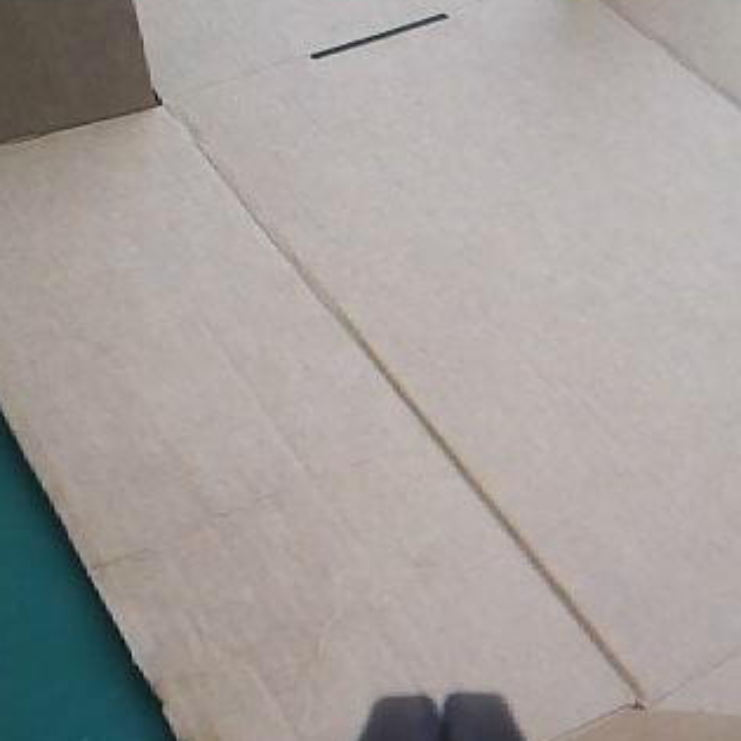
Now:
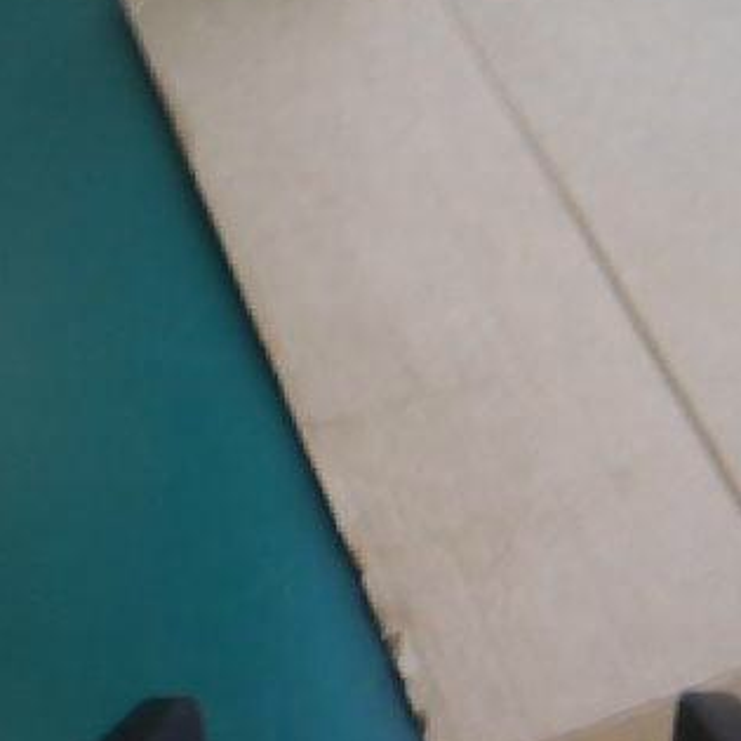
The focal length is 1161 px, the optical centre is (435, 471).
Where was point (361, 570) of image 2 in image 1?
[161, 702]
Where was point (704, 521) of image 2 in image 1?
[509, 595]
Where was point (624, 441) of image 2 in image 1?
[421, 530]
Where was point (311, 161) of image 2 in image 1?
[86, 315]
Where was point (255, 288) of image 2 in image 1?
[35, 439]
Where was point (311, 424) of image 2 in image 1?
[102, 561]
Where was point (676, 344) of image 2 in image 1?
[459, 433]
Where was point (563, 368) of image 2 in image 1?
[352, 470]
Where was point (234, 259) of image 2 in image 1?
[12, 416]
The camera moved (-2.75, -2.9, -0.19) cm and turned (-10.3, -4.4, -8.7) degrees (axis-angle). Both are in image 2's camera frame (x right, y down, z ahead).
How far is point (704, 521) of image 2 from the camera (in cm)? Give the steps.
In image 1: (509, 595)
Lens distortion: small
With the camera's turn undone = (509, 595) rotated by (10.3, 4.4, 8.7) degrees = (595, 403)
Disparity in y = 403 − 521 = -118 px
Pixels from centre = 403 − 471 = -68 px
Depth = (focal length × move down − pixels from centre × move ahead) ÷ disparity = (1161 × (-2.9) − (-68) × (-0.19)) ÷ (-118) = (-3366.9 − 12.92) ÷ (-118) = -3379.82 ÷ (-118) = 28.6 cm
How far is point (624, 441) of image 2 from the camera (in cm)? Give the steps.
In image 1: (421, 530)
Lens distortion: small
With the camera's turn undone = (421, 530) rotated by (10.3, 4.4, 8.7) degrees = (517, 325)
Disparity in y = 325 − 441 = -116 px
Pixels from centre = 325 − 471 = -146 px
Depth = (focal length × move down − pixels from centre × move ahead) ÷ disparity = (1161 × (-2.9) − (-146) × (-0.19)) ÷ (-116) = (-3366.9 − 27.74) ÷ (-116) = -3394.64 ÷ (-116) = 29.3 cm
